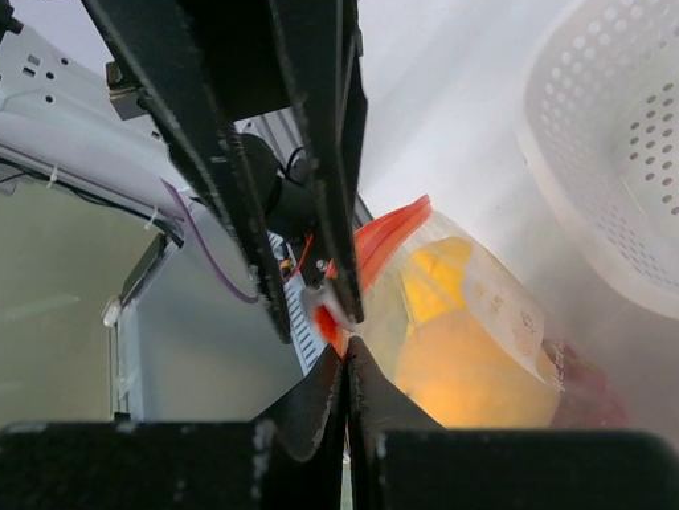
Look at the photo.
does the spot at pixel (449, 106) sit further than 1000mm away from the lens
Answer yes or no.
No
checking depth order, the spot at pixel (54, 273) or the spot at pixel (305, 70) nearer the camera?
Should be the spot at pixel (305, 70).
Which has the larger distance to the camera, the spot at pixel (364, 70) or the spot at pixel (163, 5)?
The spot at pixel (364, 70) is further.
